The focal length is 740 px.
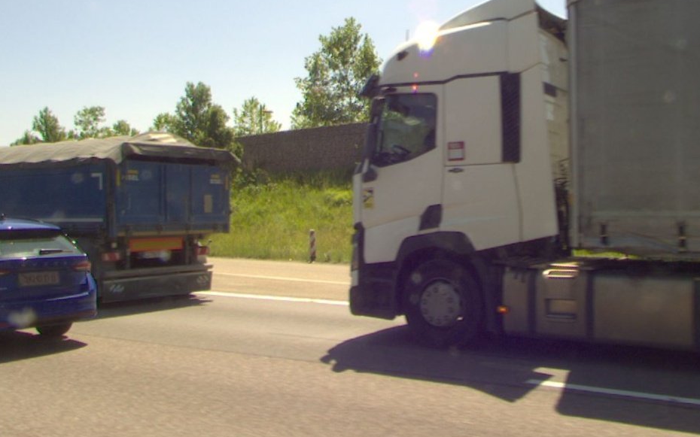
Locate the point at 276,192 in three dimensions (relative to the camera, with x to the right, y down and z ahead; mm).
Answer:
(-3512, -1252, 36171)

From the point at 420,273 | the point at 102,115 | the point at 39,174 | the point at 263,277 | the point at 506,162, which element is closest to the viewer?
the point at 506,162

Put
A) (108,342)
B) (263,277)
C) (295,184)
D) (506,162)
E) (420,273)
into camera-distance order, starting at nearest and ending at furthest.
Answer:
1. (506,162)
2. (420,273)
3. (108,342)
4. (263,277)
5. (295,184)

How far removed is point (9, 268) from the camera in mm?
7767

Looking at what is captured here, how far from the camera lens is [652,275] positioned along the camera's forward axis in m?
6.93

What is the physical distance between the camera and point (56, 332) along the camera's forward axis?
30.2 feet

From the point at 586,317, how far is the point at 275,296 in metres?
7.28

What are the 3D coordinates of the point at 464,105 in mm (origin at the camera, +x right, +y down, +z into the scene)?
(1255, -1178, 7963)

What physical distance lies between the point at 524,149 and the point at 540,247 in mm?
1220

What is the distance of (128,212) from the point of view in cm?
1186

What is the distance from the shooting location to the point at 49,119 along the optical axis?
209 feet

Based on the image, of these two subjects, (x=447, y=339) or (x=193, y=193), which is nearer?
(x=447, y=339)

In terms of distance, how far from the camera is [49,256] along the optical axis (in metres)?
8.07

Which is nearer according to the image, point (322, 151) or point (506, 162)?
point (506, 162)

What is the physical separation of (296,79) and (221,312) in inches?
1390

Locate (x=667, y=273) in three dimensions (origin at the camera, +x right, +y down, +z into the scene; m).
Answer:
(3.03, 0.50, 6.90)

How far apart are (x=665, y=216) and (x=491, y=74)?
7.69 ft

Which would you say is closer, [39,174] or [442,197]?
[442,197]

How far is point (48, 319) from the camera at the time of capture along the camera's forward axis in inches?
315

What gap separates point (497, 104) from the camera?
305 inches

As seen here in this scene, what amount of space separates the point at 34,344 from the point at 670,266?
737 cm

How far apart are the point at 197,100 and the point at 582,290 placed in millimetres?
42590

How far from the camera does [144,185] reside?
12.1 m
